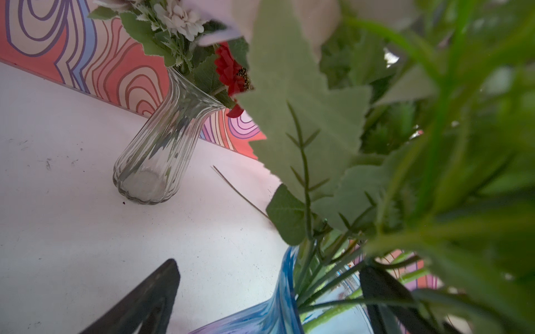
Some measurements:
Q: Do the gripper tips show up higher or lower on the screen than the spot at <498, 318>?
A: Higher.
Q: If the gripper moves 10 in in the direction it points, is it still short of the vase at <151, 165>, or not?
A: No.
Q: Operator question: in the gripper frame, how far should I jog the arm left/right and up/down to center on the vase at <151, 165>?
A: 7.1 in left / 1.7 in down.
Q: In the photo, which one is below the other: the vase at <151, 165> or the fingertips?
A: The fingertips.
